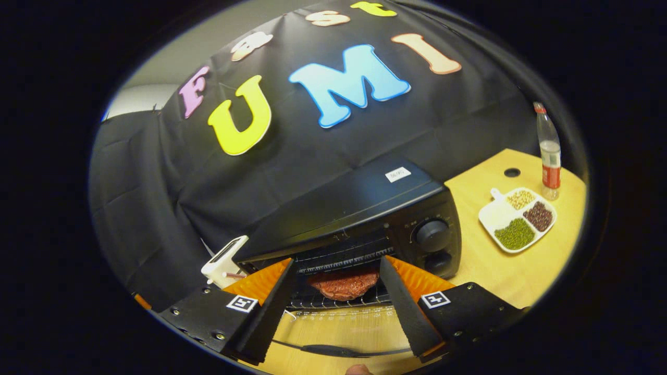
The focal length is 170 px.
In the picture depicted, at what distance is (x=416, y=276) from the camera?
9.3 cm

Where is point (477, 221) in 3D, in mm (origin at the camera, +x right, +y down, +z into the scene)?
(282, 70, 239)

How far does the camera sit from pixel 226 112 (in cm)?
50.2

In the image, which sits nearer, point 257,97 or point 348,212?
point 348,212

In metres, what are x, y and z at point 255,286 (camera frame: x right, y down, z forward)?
(-0.054, 0.073, 0.085)

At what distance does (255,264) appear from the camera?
8.53 inches

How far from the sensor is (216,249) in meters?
0.703

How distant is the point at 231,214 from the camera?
2.152 ft

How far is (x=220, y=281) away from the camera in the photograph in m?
0.297

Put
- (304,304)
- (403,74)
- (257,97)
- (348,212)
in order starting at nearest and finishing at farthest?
(348,212), (304,304), (403,74), (257,97)

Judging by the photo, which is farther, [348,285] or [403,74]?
[403,74]

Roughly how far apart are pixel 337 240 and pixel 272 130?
0.500 metres

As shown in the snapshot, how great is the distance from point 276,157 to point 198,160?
0.453 metres

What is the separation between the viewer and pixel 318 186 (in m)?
0.551

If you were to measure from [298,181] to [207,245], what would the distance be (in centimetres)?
73.8

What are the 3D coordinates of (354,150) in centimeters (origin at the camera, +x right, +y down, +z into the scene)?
(5.5, -13.8, 48.9)

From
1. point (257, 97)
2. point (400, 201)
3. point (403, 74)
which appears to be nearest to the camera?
point (400, 201)

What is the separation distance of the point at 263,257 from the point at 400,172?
0.230m

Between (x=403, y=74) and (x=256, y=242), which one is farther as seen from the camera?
(x=403, y=74)

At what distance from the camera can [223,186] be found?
24.23 inches

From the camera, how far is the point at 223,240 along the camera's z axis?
2.302 ft

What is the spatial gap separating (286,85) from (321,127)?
0.752 feet

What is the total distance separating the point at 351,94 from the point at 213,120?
58.5cm
